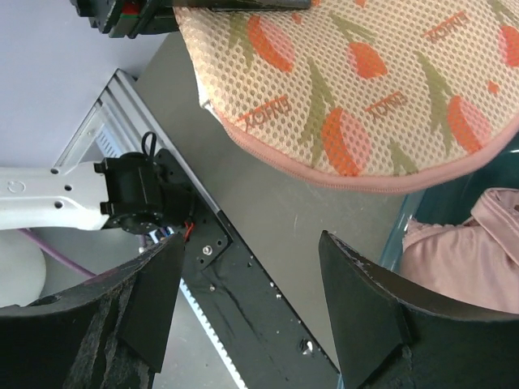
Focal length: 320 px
(1) Would shoving the pink garment located at (467, 262) leftward bring it closer to the middle of the picture?
Solution: Yes.
(2) If the bag located at (361, 95) were dragged vertically to the bottom of the photo, would the bottom-right quarter contain it?
Solution: Yes.
